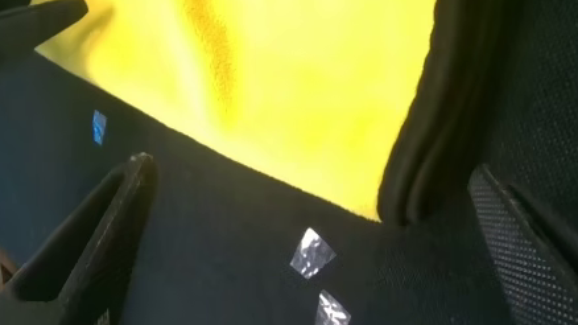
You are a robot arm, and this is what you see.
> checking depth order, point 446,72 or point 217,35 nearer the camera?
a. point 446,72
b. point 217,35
a. point 446,72
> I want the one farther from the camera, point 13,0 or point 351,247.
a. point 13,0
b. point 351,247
a. point 13,0
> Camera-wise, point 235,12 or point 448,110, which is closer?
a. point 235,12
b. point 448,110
b. point 448,110
